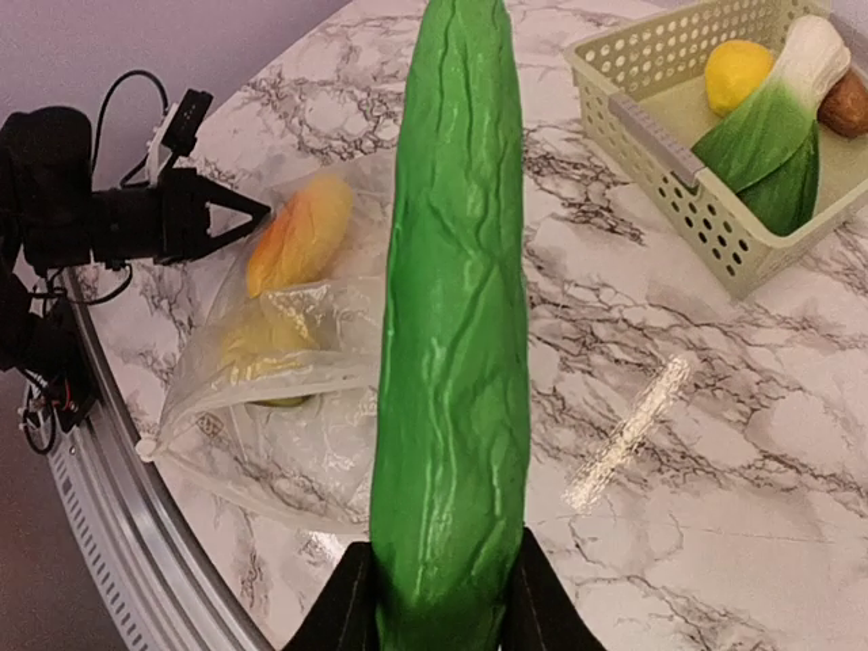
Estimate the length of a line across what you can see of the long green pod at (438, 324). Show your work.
True size ~ 2.4 cm
Opposite edges: (385, 321), (526, 331)
Apparent size = sqrt((526 - 385)**2 + (331 - 321)**2) = 141 px
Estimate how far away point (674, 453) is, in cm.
24.2
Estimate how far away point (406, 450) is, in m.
0.074
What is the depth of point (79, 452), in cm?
37.5
